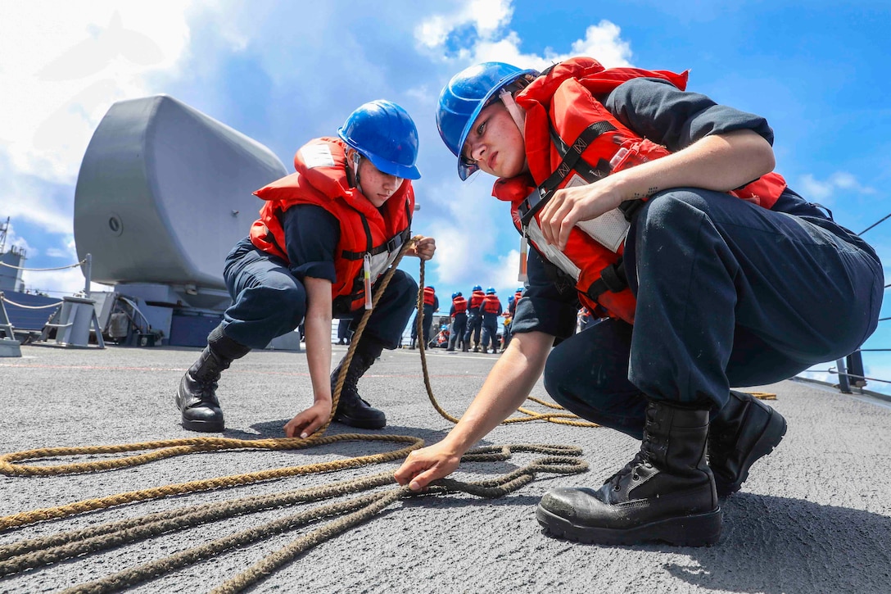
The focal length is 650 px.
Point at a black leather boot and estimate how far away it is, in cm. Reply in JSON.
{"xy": [647, 491], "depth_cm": 105.3}
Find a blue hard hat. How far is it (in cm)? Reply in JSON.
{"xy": [471, 103], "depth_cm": 141.5}
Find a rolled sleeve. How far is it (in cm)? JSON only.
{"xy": [676, 114], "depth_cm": 112.3}
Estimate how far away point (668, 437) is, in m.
1.043
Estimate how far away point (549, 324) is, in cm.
143.4
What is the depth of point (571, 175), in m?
1.215
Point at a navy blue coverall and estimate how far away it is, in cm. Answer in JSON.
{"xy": [705, 284], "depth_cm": 103.5}
